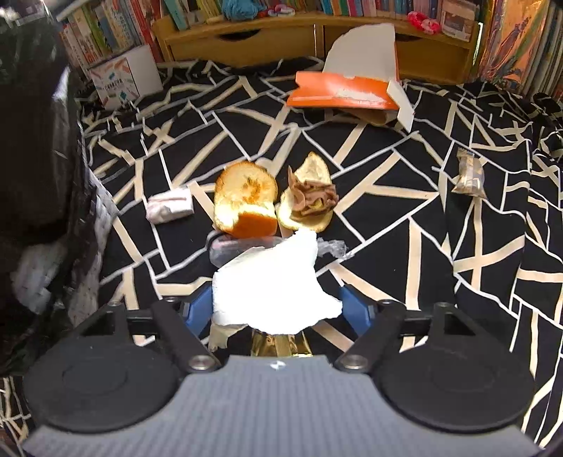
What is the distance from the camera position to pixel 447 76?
30.4 cm

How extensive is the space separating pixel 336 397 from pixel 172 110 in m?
0.371

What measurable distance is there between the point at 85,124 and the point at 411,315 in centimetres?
53.4

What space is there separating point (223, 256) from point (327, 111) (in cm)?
20.8

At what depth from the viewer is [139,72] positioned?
0.323m

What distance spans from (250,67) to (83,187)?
0.306 m

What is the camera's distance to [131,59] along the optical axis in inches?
11.78

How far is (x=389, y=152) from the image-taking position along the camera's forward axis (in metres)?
0.239

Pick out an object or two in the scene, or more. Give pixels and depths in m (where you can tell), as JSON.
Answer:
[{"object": "snack packet", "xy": [470, 176], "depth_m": 0.192}, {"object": "torn orange box", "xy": [345, 91], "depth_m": 0.252}, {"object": "clear wrapper", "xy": [239, 248]}, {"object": "gold wrapper", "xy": [278, 346]}, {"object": "tissue pack", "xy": [171, 209], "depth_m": 0.213}, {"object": "crumpled white paper towel", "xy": [271, 281]}]

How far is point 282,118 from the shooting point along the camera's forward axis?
0.282 metres

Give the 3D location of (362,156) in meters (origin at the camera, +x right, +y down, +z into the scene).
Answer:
(0.080, -0.067, 0.240)

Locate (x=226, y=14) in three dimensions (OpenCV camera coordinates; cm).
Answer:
(-8.1, -32.1, 29.6)

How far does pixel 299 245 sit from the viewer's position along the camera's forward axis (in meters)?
0.151

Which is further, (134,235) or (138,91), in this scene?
(138,91)

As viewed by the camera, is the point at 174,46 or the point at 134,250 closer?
the point at 134,250

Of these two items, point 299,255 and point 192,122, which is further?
point 192,122

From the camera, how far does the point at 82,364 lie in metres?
0.045

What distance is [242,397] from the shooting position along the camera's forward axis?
4.5 centimetres
